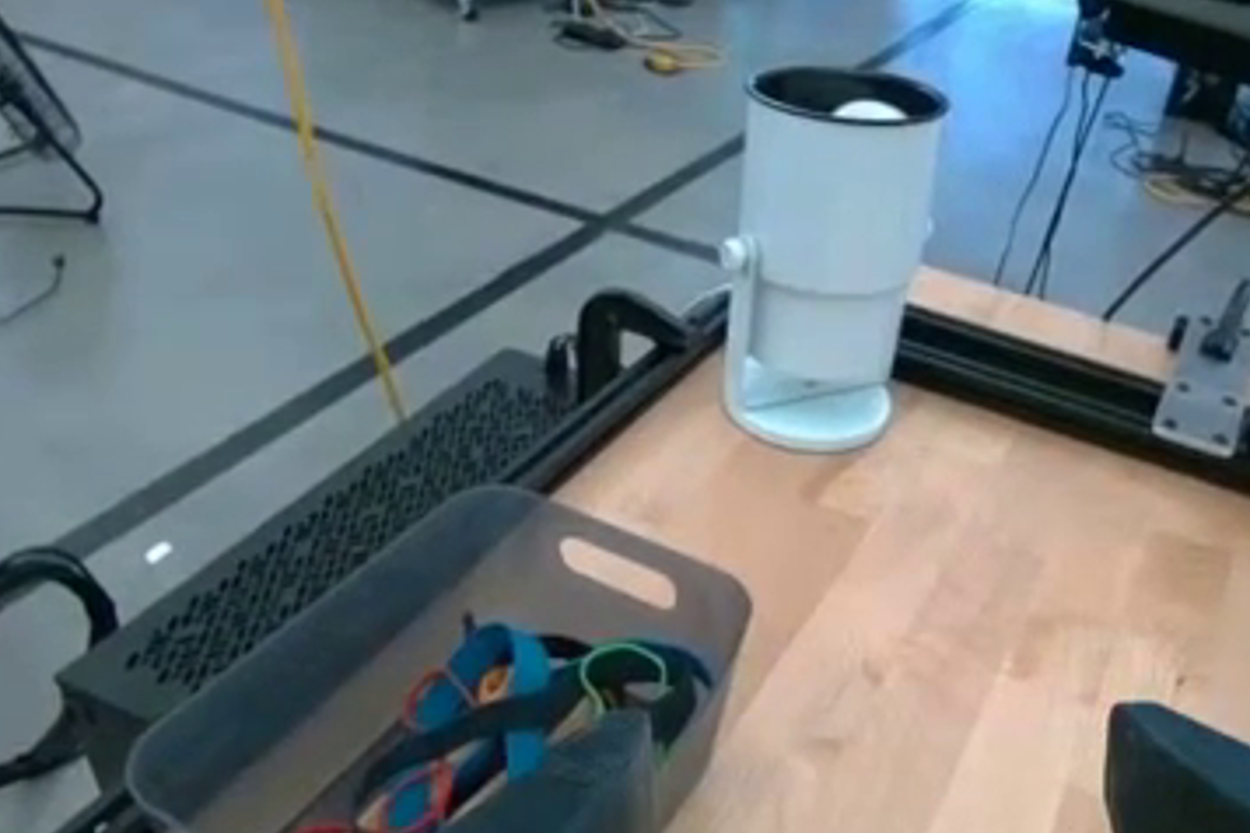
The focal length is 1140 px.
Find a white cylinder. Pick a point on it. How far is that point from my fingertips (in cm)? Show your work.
Where the fingertips would meet: at (874, 741), depth ~ 11.0 cm
White cylinder: at (842, 127), depth ~ 55.2 cm
Forward = object depth - fingertip depth = 55.2 - 11.0 = 44.2 cm
Right of the fingertips ~ 2.5 cm
Down from the fingertips ~ -22.2 cm
Total distance = sqrt(forward**2 + right**2 + down**2) = sqrt(44.2**2 + 2.5**2 + (-22.2)**2) = 49.5 cm
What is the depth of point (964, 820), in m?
0.471
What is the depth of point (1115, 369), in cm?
75.8
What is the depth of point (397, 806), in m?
0.407
